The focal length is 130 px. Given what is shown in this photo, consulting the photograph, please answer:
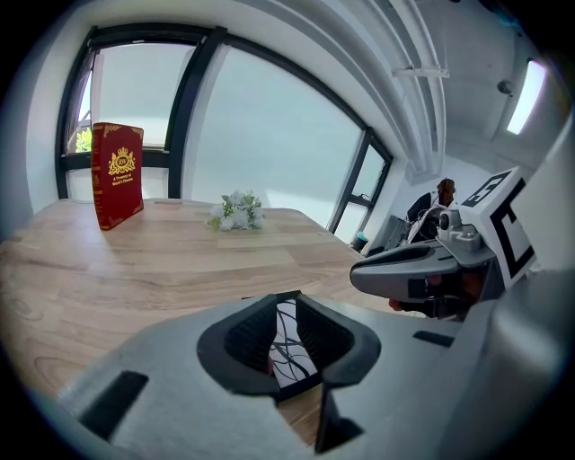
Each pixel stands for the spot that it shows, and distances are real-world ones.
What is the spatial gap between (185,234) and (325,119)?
138.5cm

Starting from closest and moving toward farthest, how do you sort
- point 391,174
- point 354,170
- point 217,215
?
1. point 217,215
2. point 354,170
3. point 391,174

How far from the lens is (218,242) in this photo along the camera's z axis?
32.9 cm

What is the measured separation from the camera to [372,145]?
4.671 feet

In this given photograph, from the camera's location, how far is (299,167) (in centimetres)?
114.7

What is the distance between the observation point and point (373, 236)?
214.8 centimetres

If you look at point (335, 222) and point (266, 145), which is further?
point (335, 222)

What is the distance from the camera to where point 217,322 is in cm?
6.1

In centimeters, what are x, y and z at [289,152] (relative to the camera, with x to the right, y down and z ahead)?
(2.0, -63.4, 103.0)

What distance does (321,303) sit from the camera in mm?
83

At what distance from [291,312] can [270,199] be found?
3.450ft

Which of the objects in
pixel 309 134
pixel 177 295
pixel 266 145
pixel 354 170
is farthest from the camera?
pixel 354 170

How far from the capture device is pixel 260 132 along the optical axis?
84.4cm

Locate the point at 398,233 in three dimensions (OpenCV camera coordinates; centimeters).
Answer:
(221.4, 8.6, 225.4)

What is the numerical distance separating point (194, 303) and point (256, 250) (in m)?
0.197

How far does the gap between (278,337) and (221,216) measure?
0.335 m

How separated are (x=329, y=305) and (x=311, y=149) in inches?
51.27

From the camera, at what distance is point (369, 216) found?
2169mm

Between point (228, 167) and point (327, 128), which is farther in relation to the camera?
point (327, 128)

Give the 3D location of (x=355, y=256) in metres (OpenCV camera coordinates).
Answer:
(0.258, 0.105, 0.477)

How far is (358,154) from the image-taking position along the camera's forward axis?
1.360 meters

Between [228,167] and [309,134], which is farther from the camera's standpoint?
[309,134]

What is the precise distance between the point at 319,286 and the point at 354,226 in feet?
7.066
